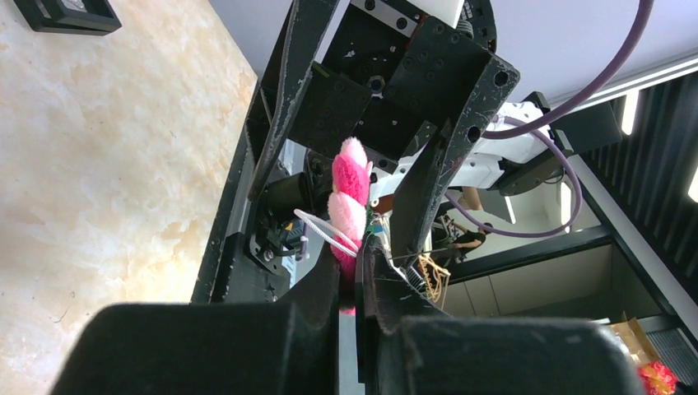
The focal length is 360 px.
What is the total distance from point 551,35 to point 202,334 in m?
0.802

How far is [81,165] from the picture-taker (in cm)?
25.9

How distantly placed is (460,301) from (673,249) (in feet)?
7.082

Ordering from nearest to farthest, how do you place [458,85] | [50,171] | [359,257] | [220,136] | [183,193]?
[359,257]
[458,85]
[50,171]
[183,193]
[220,136]

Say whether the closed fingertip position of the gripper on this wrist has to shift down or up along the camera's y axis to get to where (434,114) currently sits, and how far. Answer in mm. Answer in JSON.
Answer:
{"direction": "up", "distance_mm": 69}

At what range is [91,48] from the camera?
0.300 meters

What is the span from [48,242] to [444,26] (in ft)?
0.891

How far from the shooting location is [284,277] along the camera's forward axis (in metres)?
0.487

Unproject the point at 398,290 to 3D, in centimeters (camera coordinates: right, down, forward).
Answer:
(1.2, 2.4, 9.3)

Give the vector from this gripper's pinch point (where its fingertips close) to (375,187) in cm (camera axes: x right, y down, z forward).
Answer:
(2.5, -3.2, 28.4)

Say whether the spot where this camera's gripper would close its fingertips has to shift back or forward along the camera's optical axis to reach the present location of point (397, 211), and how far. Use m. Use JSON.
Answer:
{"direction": "forward", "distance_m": 0.053}

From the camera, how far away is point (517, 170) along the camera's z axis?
0.475 metres

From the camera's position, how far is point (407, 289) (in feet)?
0.310

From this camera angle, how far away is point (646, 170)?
335.4 centimetres

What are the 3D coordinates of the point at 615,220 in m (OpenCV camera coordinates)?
(2.878, 0.249, 3.887)

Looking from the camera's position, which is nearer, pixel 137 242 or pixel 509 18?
pixel 137 242

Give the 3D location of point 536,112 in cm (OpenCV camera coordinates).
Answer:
(22.5, -10.6, 43.8)

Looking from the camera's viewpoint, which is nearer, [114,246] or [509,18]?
[114,246]

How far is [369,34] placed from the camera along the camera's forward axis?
0.201 metres

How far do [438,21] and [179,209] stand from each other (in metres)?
0.284

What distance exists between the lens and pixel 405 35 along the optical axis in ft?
0.654

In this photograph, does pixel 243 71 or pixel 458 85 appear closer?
pixel 458 85

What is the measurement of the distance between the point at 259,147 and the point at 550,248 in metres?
4.533

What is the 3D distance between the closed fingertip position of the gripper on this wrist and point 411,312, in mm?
71

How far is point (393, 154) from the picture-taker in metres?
0.238

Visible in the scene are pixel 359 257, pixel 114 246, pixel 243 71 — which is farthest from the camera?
pixel 243 71

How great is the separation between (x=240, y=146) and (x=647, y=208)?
433.8cm
